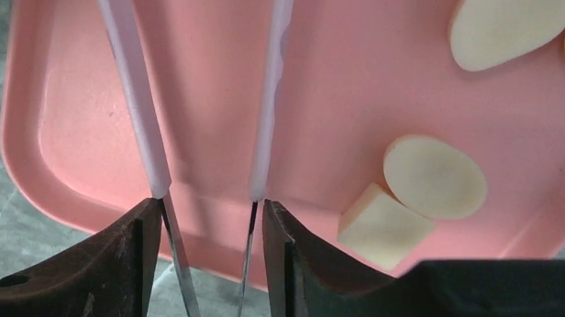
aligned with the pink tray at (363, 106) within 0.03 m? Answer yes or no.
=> no
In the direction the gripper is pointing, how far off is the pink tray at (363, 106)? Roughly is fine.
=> 1 in
